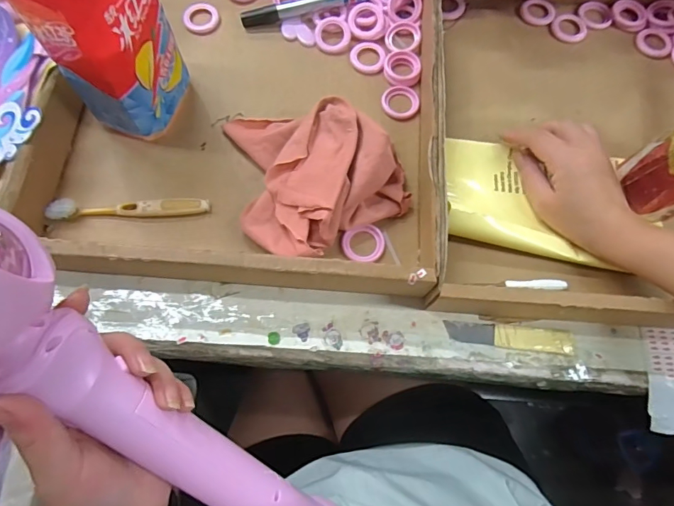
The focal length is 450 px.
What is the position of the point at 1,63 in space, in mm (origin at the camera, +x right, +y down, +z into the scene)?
(-299, -169, 402)

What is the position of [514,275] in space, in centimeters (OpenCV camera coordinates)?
(15.8, 2.0, 40.2)

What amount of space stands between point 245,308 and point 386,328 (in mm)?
121

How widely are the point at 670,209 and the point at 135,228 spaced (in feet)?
1.548

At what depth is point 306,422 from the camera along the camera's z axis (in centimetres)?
56.6

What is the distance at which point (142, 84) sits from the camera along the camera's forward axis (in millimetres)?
370

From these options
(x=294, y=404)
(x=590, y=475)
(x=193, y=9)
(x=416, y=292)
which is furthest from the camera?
(x=590, y=475)

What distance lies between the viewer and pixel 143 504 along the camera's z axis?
260 millimetres

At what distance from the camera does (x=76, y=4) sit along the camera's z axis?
11.64 inches

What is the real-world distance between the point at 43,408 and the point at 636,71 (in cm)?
58.8

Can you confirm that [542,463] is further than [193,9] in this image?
Yes

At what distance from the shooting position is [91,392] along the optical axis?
23.3 cm

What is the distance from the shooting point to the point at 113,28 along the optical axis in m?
0.318

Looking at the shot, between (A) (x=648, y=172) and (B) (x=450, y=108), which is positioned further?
(B) (x=450, y=108)

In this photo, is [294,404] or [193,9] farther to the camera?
[294,404]

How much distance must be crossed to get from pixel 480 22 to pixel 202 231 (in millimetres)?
375

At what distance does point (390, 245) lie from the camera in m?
0.401

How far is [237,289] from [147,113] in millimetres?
175

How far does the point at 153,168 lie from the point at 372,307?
0.243 metres

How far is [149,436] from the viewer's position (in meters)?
0.250

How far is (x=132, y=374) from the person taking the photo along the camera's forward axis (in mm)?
252

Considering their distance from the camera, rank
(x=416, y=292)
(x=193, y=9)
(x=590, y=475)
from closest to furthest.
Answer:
(x=416, y=292) → (x=193, y=9) → (x=590, y=475)

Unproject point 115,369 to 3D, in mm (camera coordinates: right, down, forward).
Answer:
(-120, 63, 245)
